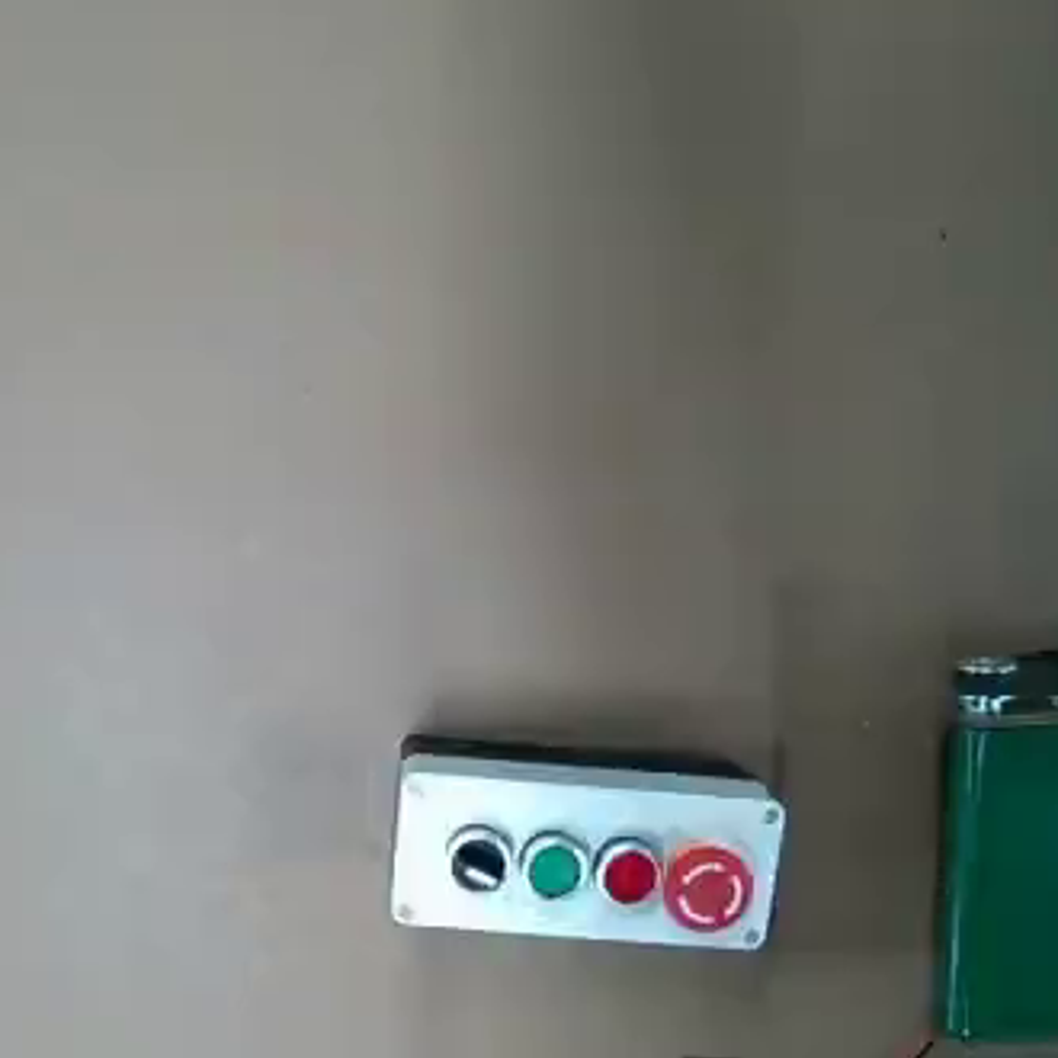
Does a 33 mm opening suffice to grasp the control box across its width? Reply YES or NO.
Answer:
NO.
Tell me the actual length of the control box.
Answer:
~174 mm.
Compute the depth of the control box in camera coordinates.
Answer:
~549 mm.
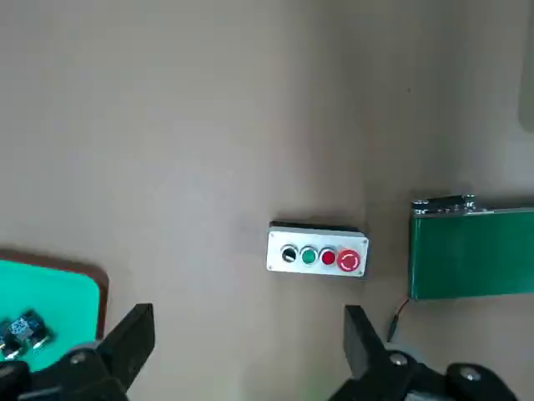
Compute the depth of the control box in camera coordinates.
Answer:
~549 mm.
